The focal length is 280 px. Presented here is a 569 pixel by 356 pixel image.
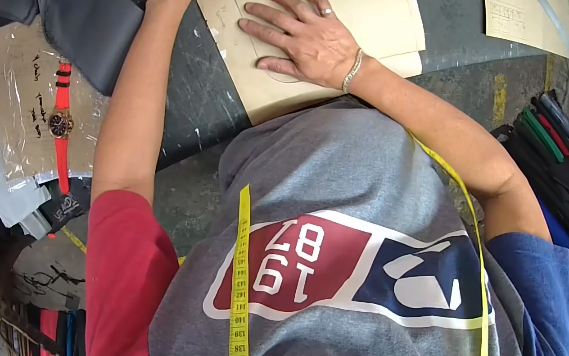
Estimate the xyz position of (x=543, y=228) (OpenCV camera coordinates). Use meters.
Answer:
(0.279, 0.043, 0.195)

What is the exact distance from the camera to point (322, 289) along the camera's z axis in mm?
192

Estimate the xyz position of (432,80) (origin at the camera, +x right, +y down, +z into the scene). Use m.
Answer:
(0.846, -0.591, 1.376)

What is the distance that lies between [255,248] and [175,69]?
289mm

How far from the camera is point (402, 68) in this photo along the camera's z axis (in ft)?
1.31

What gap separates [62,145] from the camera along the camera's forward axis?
36.8cm

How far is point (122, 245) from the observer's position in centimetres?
20.6

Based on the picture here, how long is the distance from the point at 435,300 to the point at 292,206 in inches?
6.02

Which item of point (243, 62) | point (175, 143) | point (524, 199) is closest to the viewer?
point (524, 199)

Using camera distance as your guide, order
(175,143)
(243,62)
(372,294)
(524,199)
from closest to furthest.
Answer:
(372,294) → (524,199) → (243,62) → (175,143)

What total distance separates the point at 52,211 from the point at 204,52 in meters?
0.48

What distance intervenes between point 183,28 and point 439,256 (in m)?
0.41

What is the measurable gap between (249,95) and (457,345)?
15.34 inches

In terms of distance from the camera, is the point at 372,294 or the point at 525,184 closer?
the point at 372,294

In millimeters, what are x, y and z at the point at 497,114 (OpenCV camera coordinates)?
(1571, -528, 1573)

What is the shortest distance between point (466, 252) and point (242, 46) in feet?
1.20

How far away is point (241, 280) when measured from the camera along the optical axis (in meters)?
0.18

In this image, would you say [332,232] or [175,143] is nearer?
[332,232]

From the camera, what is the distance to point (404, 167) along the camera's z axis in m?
0.27

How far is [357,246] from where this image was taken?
0.23 metres

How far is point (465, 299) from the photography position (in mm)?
166

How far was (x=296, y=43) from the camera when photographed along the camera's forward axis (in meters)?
0.33

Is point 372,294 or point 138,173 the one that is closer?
point 372,294
